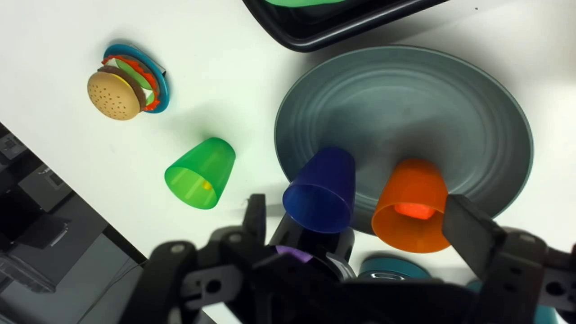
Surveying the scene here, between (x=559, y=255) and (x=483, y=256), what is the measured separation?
0.076ft

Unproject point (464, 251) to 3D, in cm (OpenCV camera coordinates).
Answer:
(7.4, 3.7, 13.9)

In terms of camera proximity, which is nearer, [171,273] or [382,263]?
[171,273]

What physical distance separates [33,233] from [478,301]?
231.4cm

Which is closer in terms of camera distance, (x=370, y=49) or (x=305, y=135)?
(x=370, y=49)

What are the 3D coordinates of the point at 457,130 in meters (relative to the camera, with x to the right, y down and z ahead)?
(0.168, -0.032, 0.329)

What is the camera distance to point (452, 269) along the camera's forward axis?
1.559 ft

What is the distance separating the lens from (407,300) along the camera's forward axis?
0.088 meters

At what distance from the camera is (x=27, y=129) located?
65.2 cm

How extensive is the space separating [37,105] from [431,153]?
2.115ft

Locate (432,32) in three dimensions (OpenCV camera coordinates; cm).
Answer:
(12.4, -11.3, 28.6)

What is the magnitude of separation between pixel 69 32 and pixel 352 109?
385 millimetres

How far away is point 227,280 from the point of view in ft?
0.377

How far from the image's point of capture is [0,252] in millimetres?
1698

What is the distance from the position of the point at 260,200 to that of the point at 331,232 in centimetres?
24.7

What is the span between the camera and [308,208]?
1.309ft

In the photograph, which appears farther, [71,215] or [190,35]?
[71,215]

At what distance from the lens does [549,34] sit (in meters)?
0.259

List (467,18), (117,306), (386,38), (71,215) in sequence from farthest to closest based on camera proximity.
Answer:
(117,306)
(71,215)
(386,38)
(467,18)

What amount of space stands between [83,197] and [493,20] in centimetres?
84.5

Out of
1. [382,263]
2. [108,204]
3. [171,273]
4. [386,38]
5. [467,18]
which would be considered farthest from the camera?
[108,204]

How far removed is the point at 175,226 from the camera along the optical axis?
708 mm

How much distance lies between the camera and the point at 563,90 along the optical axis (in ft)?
0.924
